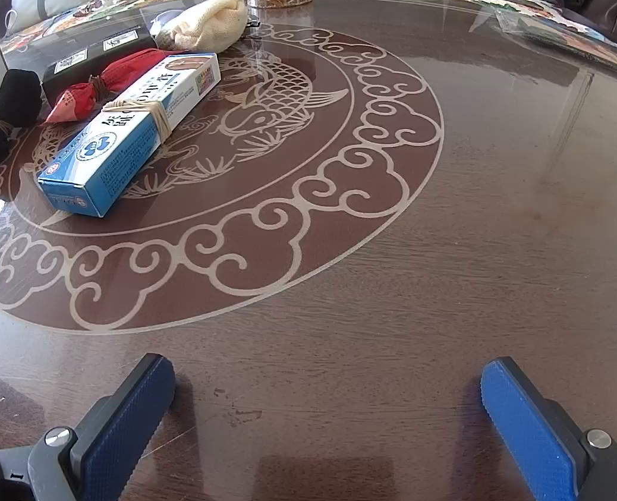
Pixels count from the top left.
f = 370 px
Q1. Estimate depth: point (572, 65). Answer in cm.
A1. 29.3 cm

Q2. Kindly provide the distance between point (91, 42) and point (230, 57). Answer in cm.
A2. 27.2 cm

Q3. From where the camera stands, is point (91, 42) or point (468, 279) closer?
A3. point (468, 279)

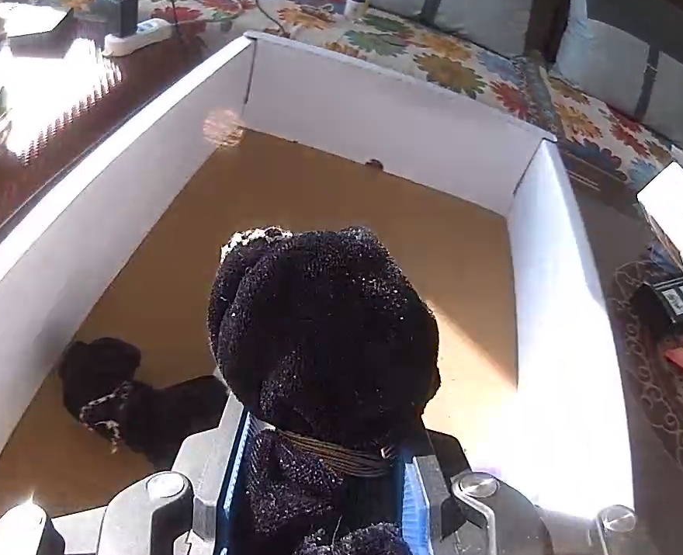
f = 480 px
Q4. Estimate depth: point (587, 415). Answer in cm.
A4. 21.8 cm

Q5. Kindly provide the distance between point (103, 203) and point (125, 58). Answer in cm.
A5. 59.0 cm

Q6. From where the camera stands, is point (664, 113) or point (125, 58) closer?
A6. point (125, 58)

